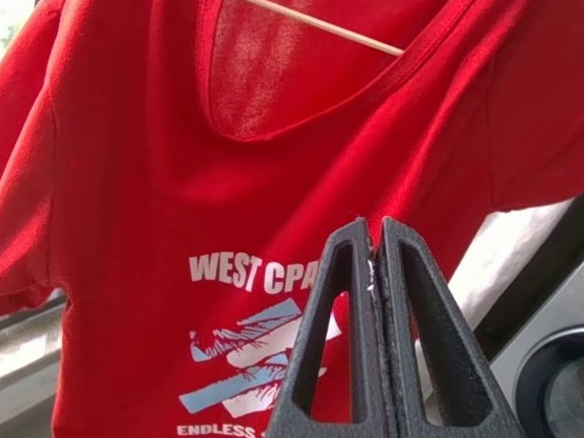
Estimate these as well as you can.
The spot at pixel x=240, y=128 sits 38.0 centimeters from the camera.
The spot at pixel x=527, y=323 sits 155.0 centimeters from the camera.
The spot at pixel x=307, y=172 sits 38.8 centimeters from the camera.
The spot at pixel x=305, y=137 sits 38.1 centimeters from the camera.
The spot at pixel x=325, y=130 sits 38.1 centimeters from the camera.
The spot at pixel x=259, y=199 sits 39.1 centimeters from the camera.
